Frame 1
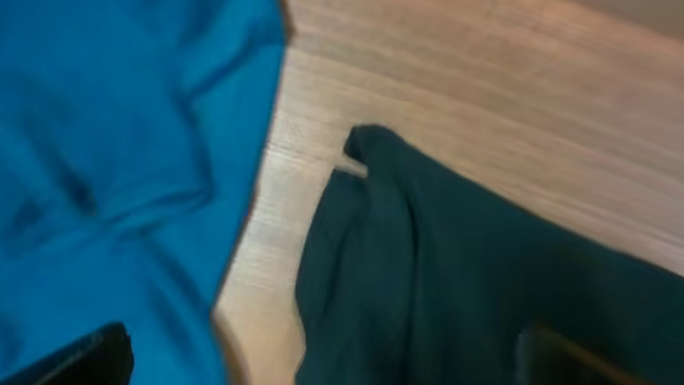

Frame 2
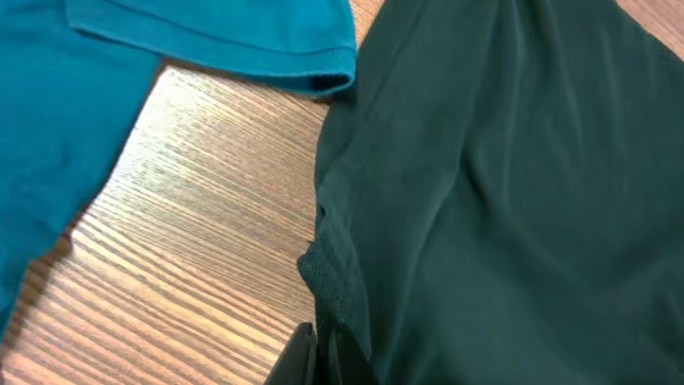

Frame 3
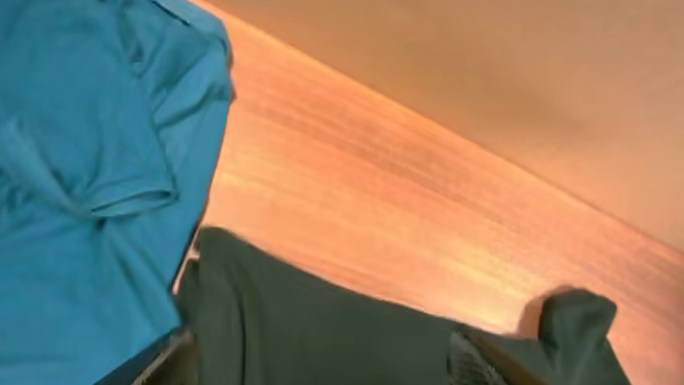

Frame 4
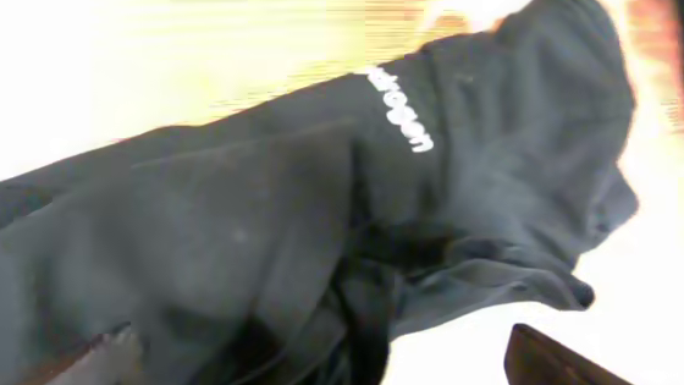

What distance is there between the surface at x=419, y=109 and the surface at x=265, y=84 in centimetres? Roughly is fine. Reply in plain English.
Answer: It comes to 8 centimeters.
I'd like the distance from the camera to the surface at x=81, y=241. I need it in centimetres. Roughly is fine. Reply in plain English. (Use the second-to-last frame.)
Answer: Around 30 centimeters.
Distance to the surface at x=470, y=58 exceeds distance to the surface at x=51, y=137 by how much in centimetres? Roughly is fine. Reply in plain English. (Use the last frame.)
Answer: Just about 6 centimeters.
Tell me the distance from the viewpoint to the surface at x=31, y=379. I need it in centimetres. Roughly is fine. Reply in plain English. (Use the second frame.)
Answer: The depth is 20 centimeters.
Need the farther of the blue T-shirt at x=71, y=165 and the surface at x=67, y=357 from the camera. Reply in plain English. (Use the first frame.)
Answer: The blue T-shirt at x=71, y=165 is the farther one.
